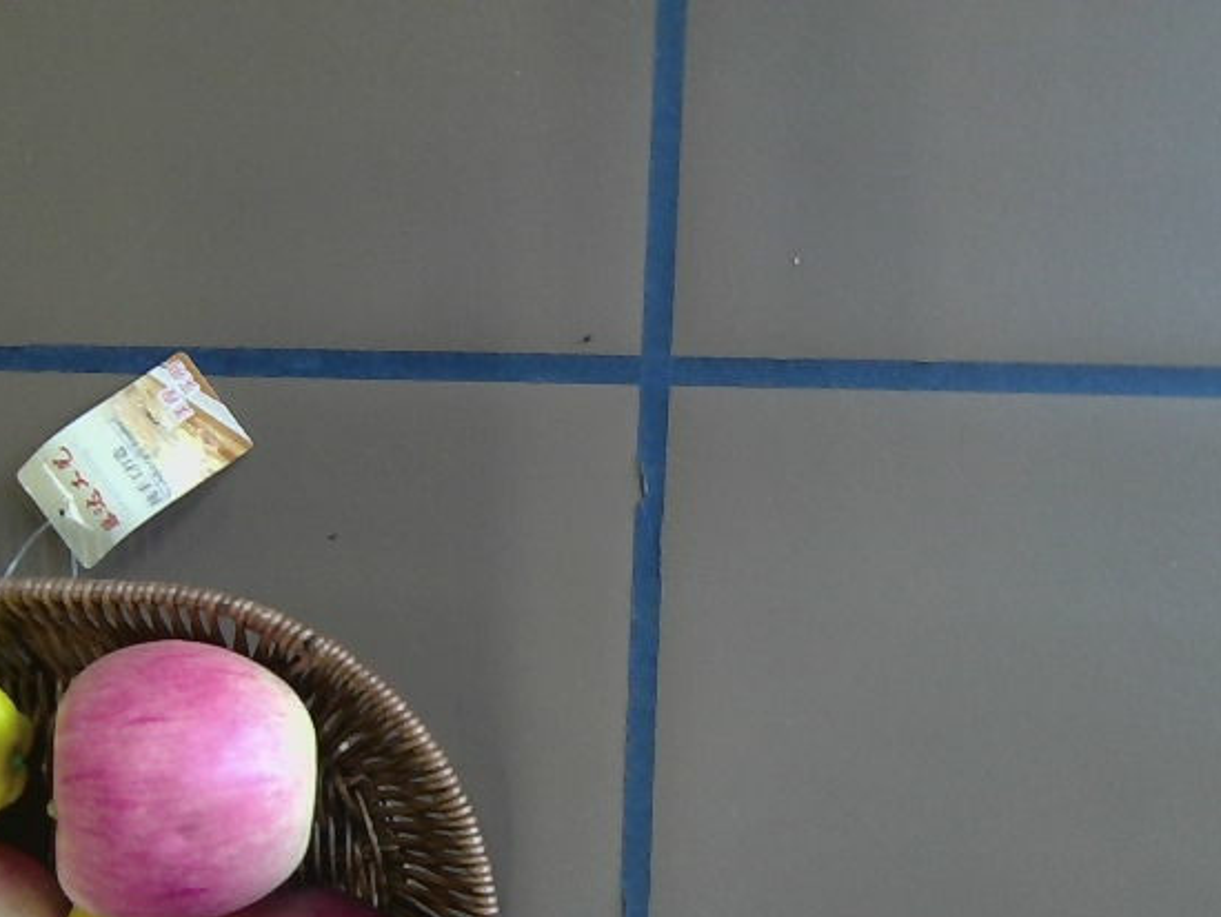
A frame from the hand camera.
Is the paper tag small enough across to fit a 30 mm opening? Reply YES or NO.

NO

how long is the paper tag actually, not in the image

72 mm.

What is the depth value of the paper tag?

352 mm or so.

